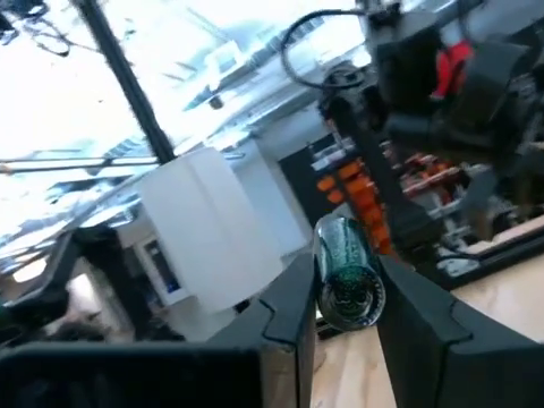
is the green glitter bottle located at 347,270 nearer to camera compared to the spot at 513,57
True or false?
true

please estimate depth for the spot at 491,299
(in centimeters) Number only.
52.4

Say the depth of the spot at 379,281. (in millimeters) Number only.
86

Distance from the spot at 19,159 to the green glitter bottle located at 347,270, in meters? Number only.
4.793

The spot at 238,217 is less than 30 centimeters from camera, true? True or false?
false

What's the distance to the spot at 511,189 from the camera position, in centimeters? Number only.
26.2

